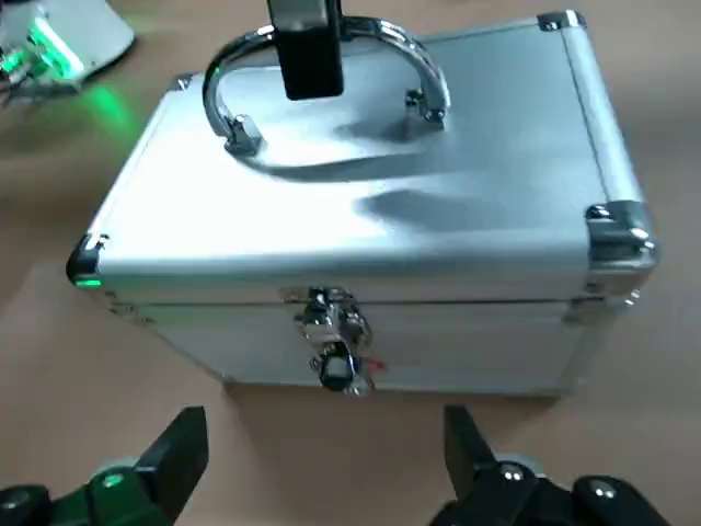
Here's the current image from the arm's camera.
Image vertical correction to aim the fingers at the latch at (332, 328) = up
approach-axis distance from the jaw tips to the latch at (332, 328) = 3 cm
